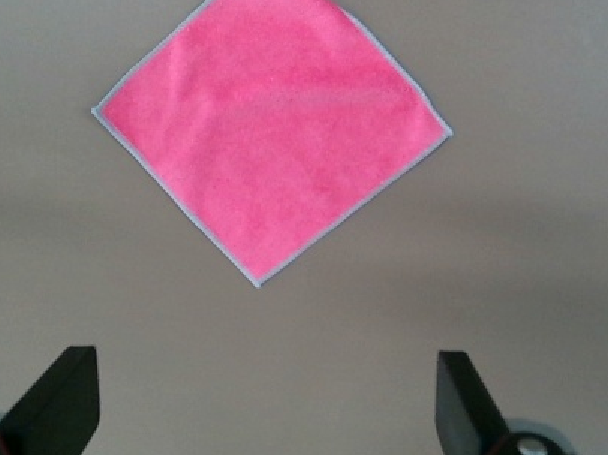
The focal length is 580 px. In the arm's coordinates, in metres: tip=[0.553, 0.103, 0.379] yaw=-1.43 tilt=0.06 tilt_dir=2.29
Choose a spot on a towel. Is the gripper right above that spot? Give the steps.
Towel: pixel (273, 126)
Where the gripper would land: (316, 155)
Gap right in the picture ≈ -0.038 m
Gap up in the picture ≈ 0.028 m
Picture right, in the arm's axes = (cos(yaw), sin(yaw)) = (cos(-1.43), sin(-1.43)) = (0.140, -0.990)
Picture up, in the arm's axes = (-sin(yaw), cos(yaw)) = (0.990, 0.140)
Move = gap right × picture right + gap up × picture up = -0.038 × (0.140, -0.990) + 0.028 × (0.990, 0.140) = (0.022, 0.042) m
New position = tip + move = (0.553, 0.103) + (0.022, 0.042) = (0.575, 0.145) m
Length of the move = √(0.022² + 0.042²) = 0.047 m
Lined up (within 0.02 m)? 0.047 ≥ 0.02, so no
